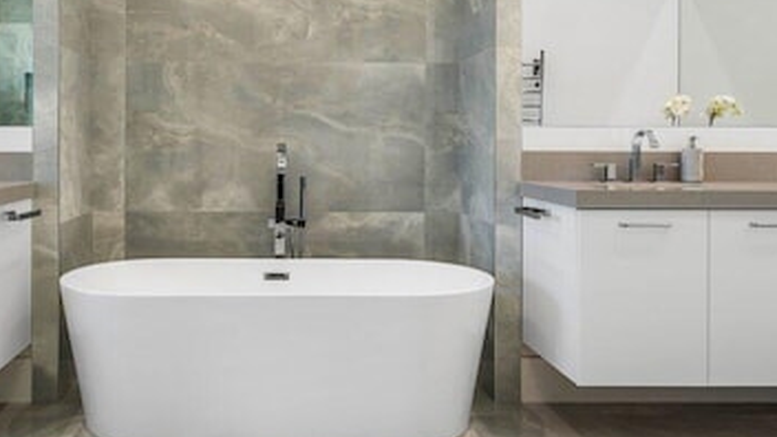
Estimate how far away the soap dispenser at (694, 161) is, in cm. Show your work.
Edges: (693, 134), (693, 183)
Real size ≈ 19.7 cm
Apparent size = 183 − 134 = 49 px
Focal length ≈ 820 px
Depth = focal length × real size / apparent size = 820 × 19.7 / 49 = 329.7 cm
